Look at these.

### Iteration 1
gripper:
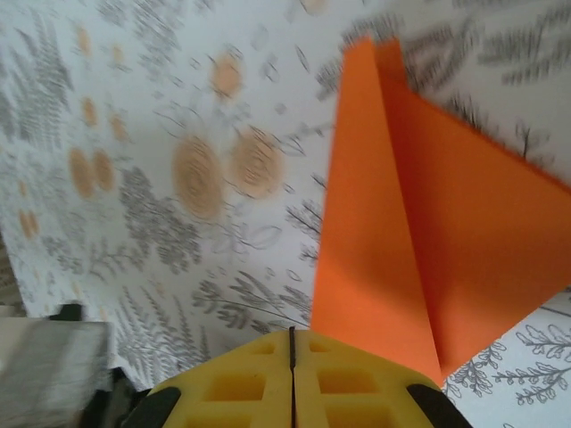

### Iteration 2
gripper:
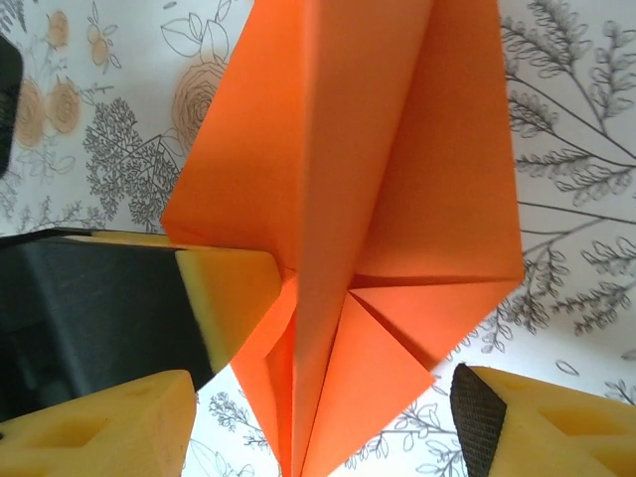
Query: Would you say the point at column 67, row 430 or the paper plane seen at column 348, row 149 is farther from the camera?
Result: The paper plane seen at column 348, row 149
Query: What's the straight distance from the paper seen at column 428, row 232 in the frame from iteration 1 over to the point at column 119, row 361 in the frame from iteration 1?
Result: 0.320 m
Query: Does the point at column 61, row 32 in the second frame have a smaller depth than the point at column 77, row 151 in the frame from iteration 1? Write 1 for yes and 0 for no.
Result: 1
